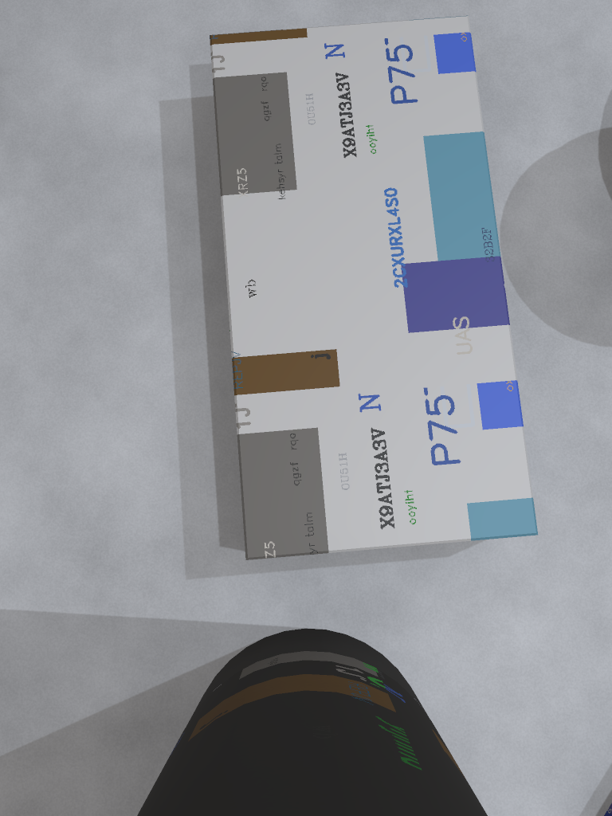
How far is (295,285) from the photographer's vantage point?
22.9 cm

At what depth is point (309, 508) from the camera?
218mm

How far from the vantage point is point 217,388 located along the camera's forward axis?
26.1 centimetres

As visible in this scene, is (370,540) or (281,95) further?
(281,95)

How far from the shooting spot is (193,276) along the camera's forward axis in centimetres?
26.8

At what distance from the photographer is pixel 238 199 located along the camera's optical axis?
234 millimetres

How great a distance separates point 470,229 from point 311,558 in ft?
0.436

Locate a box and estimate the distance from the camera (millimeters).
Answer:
[366, 292], 229 millimeters

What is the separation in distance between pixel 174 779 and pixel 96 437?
149mm

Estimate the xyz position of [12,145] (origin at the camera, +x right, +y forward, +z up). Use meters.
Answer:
(-0.122, 0.276, 0.109)

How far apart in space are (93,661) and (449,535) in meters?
0.139

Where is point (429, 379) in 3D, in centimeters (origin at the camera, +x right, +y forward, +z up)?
(4.2, 22.4, 1.0)

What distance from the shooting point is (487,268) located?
230mm

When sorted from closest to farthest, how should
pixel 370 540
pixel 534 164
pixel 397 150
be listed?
1. pixel 370 540
2. pixel 397 150
3. pixel 534 164

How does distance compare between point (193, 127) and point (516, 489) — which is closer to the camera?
point (516, 489)

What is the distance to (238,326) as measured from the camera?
22.7 cm

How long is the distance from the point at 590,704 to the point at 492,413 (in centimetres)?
11.6

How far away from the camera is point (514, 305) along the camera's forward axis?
26.6 cm
